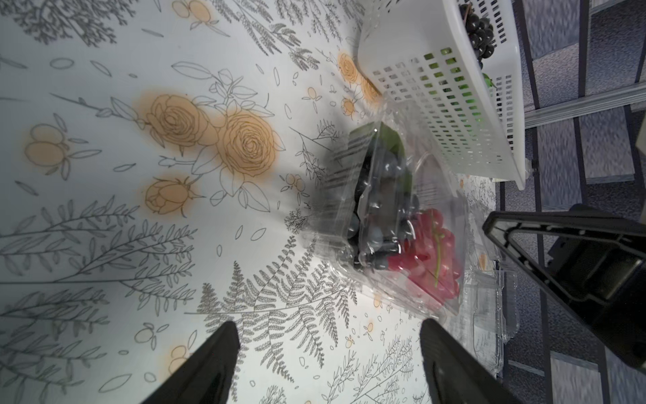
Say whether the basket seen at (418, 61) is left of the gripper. No
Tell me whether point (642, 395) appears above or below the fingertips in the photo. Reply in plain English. In the photo, point (642, 395) is below the fingertips.
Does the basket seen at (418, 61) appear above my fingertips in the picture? Yes.
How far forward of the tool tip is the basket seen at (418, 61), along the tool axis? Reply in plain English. Looking down the gripper's axis, the fingertips are behind the basket seen at (418, 61) by 0.162 metres.
